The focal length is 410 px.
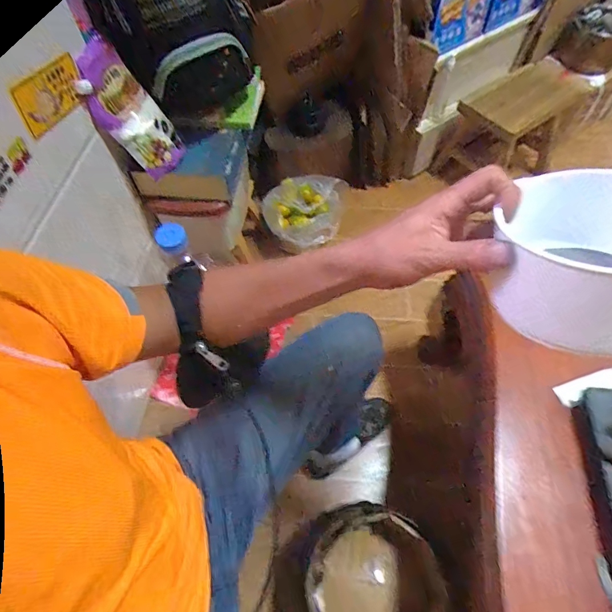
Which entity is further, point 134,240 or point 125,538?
point 134,240

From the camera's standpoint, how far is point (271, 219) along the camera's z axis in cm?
134.3

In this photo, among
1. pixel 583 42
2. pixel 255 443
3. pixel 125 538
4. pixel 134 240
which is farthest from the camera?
pixel 583 42

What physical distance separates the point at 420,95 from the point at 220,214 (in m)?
0.758

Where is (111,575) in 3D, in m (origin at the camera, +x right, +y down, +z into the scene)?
(-0.150, 0.208, 0.314)

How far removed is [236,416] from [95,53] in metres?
0.719

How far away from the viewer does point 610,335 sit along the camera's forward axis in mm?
266

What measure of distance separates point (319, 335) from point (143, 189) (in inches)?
22.72

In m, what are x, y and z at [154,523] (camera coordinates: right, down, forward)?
(-0.143, 0.207, 0.387)

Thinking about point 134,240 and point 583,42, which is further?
point 583,42

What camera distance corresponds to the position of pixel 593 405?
1.864 feet

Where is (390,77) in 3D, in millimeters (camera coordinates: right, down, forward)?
(242, -657, 1170)

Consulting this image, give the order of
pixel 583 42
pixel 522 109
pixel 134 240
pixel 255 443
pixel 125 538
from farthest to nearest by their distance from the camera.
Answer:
pixel 583 42 > pixel 522 109 > pixel 134 240 > pixel 255 443 > pixel 125 538

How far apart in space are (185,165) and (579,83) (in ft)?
4.132

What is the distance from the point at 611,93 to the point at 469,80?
2.074ft

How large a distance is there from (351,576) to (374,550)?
0.211 ft

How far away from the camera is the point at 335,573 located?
30.64 inches

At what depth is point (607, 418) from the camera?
0.549m

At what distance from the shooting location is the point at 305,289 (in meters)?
0.396

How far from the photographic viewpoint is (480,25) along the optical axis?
125.1 centimetres

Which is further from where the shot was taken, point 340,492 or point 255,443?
point 340,492

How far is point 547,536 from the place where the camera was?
0.525 metres

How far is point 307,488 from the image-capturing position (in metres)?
0.972
